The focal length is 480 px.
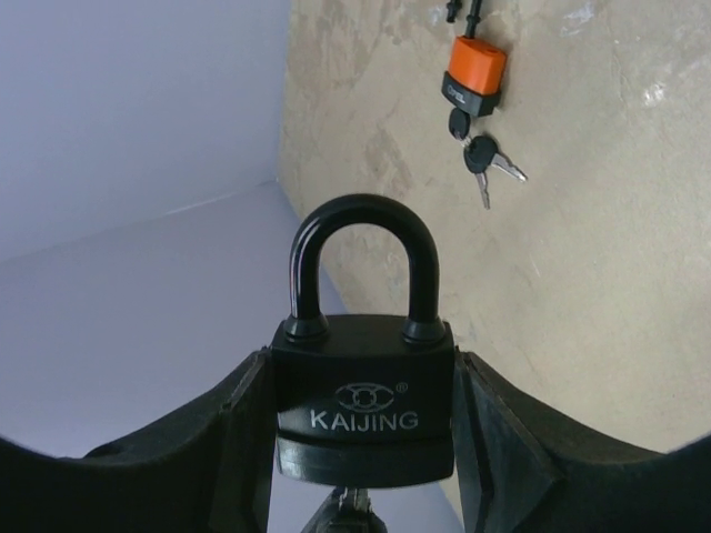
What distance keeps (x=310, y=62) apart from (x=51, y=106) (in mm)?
315

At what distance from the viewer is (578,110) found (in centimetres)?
28.8

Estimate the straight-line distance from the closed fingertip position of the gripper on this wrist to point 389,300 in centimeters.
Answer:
50.9

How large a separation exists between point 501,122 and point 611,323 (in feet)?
0.53

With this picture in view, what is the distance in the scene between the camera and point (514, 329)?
1.389 ft

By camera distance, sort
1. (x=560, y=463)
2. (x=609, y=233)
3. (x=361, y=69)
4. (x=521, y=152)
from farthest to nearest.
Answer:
(x=361, y=69), (x=521, y=152), (x=609, y=233), (x=560, y=463)

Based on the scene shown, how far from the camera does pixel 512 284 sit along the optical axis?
404 mm

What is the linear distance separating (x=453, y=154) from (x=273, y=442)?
1.094 feet

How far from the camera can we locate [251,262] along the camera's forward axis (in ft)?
2.86

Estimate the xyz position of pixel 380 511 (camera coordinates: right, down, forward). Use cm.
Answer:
(3.9, 37.5, 73.0)

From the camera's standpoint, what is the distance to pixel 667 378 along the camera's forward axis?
0.30 meters

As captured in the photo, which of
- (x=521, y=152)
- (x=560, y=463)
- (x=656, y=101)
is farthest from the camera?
(x=521, y=152)

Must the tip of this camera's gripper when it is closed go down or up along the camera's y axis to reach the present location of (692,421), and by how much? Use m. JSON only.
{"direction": "down", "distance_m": 0.060}

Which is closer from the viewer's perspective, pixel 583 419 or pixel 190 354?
pixel 583 419

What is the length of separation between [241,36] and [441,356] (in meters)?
0.60

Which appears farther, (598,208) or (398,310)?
(398,310)

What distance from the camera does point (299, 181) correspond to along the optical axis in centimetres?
81.3

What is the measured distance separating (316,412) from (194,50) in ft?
1.94

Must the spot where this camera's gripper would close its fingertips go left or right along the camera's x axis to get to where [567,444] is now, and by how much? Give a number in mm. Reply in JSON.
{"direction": "right", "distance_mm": 29}

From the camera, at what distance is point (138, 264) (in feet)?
2.74

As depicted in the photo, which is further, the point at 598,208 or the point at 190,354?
the point at 190,354

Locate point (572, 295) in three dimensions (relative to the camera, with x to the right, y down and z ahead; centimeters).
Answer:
(15.9, 2.2, 34.6)

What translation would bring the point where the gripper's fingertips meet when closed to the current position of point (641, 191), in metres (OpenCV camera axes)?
(0.161, -0.080, 0.124)

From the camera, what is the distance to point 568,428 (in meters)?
0.08

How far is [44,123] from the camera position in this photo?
1.986 feet

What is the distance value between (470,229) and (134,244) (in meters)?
0.64

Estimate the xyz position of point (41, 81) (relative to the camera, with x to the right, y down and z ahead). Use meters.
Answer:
(-0.355, -0.209, 0.556)
